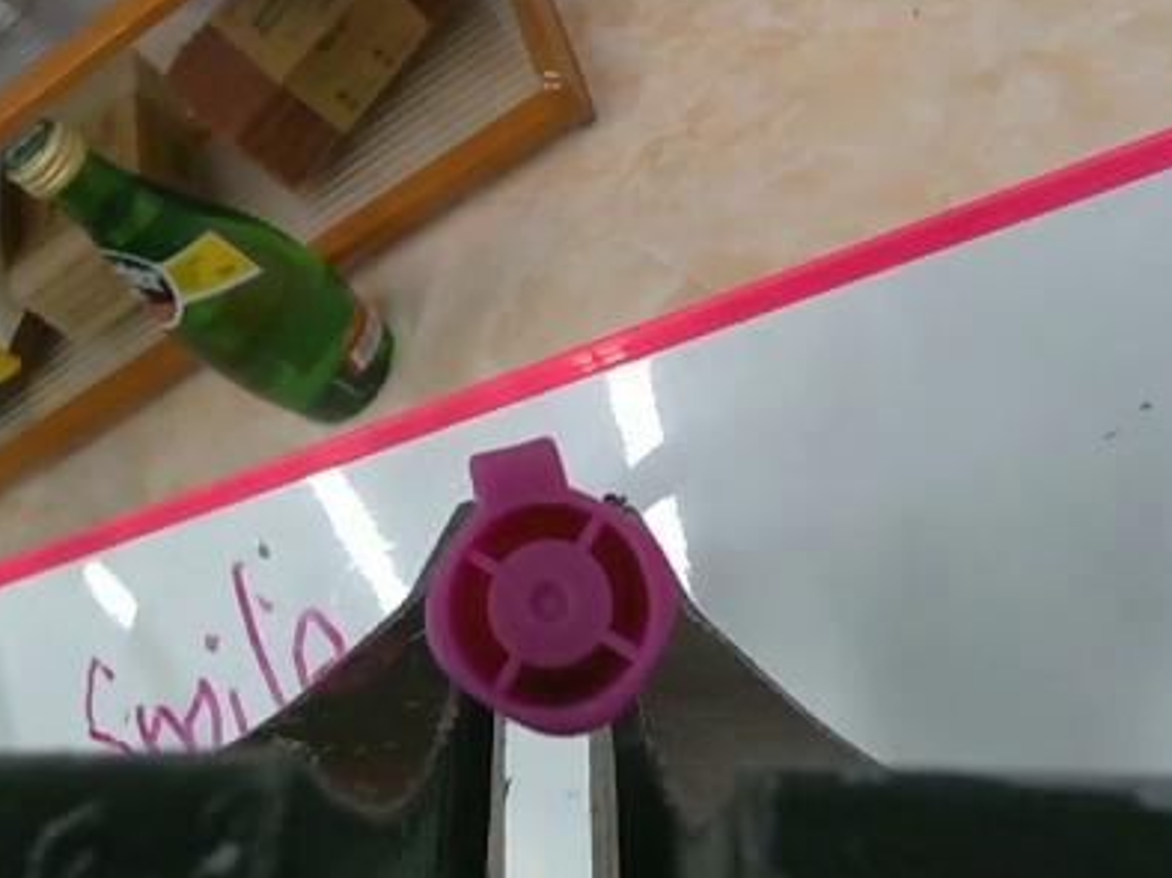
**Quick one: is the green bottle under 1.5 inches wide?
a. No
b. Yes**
a. No

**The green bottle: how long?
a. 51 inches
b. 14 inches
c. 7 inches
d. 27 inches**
c. 7 inches

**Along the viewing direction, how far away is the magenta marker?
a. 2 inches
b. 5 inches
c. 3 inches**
c. 3 inches

